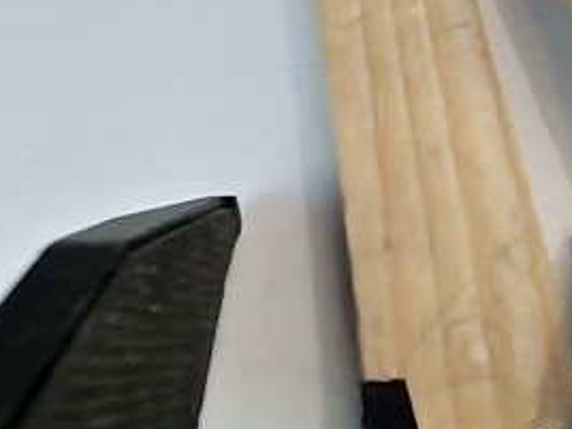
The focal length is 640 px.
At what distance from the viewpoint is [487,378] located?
7.8 cm

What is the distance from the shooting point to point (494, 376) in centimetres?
7.8

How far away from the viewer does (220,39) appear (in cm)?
12.5

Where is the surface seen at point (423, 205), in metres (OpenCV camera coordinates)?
(0.020, -0.001, 0.090)

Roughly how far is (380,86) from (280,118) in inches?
0.88

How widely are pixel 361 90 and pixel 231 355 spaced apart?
0.146 feet

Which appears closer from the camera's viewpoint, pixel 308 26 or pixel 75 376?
pixel 75 376

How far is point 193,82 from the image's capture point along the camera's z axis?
0.122 m

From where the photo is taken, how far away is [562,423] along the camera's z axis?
0.075m

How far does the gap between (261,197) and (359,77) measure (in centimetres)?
2.6

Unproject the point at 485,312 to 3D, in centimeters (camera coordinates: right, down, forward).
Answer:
(2.6, 1.3, 8.2)

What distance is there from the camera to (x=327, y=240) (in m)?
0.106

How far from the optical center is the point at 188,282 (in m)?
0.083

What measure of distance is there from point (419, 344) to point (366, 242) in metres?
0.016

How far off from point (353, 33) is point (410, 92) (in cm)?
1.6

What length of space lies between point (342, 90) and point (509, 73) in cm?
3.5

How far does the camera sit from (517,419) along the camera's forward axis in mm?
76

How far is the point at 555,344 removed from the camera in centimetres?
7.8

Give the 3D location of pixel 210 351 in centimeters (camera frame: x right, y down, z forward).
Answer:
(-1.0, 1.9, 9.7)
